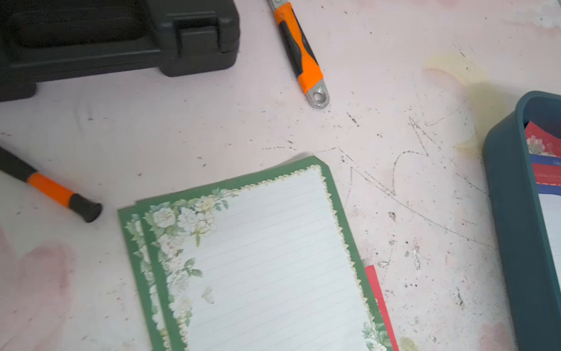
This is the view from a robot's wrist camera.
(1) Is the distance from the camera to the spot at x=320, y=285 smaller than the distance from the camera to the spot at x=287, y=7? Reply YES or NO.
Solution: YES
(2) How far are the spot at x=68, y=342 and the spot at x=222, y=150 from each other? (in centimeters)
Solution: 17.4 cm
(3) From the camera, how far is the spot at x=512, y=335? (in centimeters)
Solution: 29.0 cm
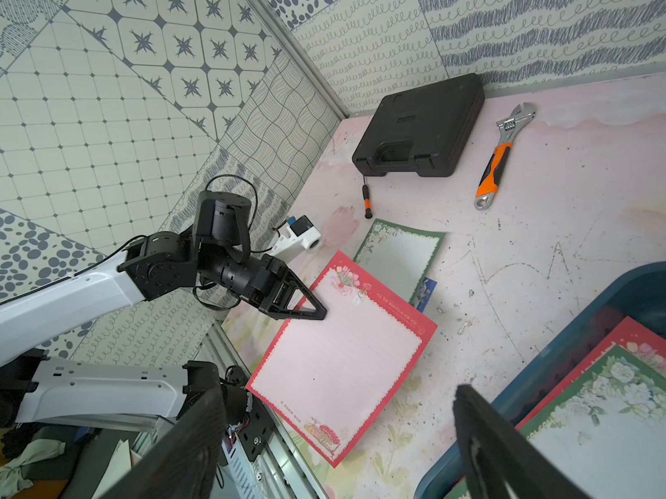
(4) Is the distance from the camera to the spot at x=232, y=472 smaller than the distance from the camera to the spot at x=357, y=354? Reply YES or NO.
Solution: NO
(5) How far are the spot at x=454, y=199 and the spot at x=354, y=321 from each other? (in centimeters)
Solution: 27.7 cm
(6) From the camera, how far is the spot at x=454, y=199? (in centimeters)
Solution: 49.2 cm
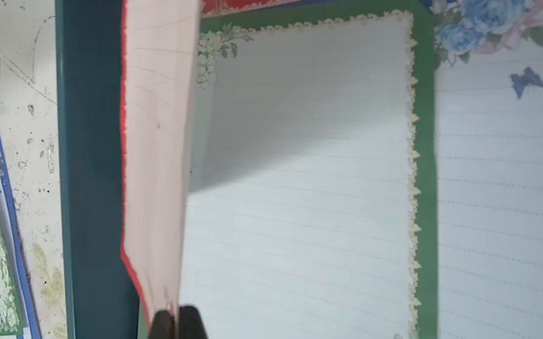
(7) Is the distance from the camera to the spot at x=227, y=237 smaller than the distance from the camera to the spot at x=345, y=102? Reply YES or NO.
Solution: NO
(8) How far are the spot at x=345, y=102 and the spot at x=525, y=310 from each other? (in centimeters)
Solution: 10.4 cm
(9) From the camera, how far is the spot at x=535, y=214? (in centimeters)
Solution: 19.5 cm
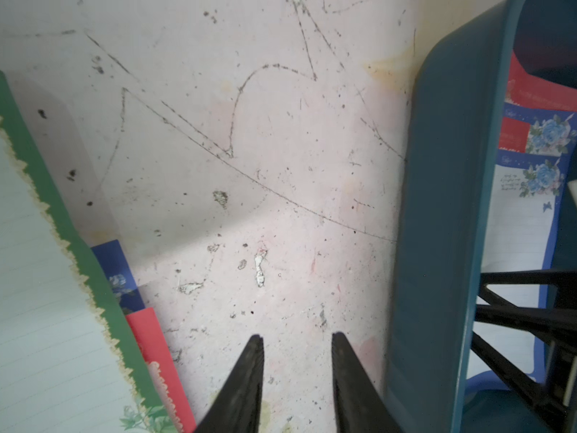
(10) Is the distance from the camera to the spot at x=159, y=101 smaller than the distance from the camera to the spot at x=545, y=121? Reply YES or NO.
Solution: YES
(11) How far are the spot at x=545, y=121 and the spot at x=11, y=325 from each other? (in centimeters)
Solution: 42.3 cm
(12) From the camera, how far is the spot at x=554, y=259? (in centimeters)
Solution: 26.2 cm
